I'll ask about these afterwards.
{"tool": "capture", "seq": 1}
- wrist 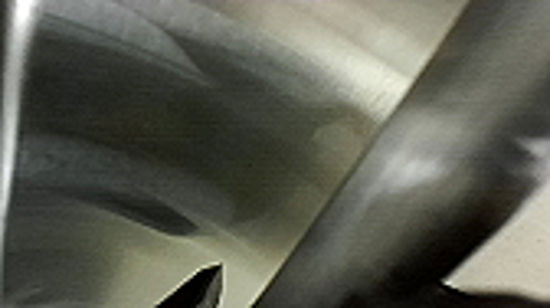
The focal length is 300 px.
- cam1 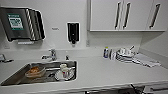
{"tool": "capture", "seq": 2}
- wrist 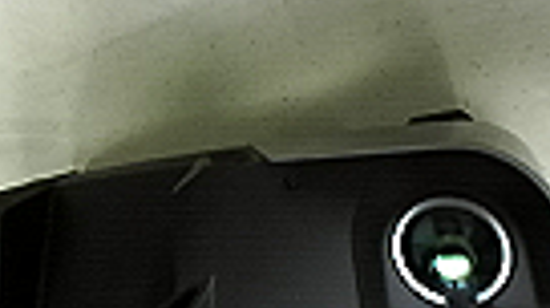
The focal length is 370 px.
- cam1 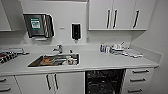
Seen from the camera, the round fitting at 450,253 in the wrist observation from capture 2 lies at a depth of 18.1 cm.
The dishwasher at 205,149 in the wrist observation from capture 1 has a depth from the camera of 12.6 cm.
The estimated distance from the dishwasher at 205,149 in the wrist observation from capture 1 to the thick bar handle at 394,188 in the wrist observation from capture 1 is 7.9 cm.
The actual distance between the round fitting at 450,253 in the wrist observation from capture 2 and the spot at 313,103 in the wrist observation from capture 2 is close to 35.0 cm.
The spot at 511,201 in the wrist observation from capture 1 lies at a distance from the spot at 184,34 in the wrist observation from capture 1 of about 13.0 cm.
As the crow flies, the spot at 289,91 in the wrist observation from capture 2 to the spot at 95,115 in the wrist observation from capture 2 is 37.2 cm.
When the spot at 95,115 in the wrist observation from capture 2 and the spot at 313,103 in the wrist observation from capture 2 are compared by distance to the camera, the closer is the spot at 313,103 in the wrist observation from capture 2.
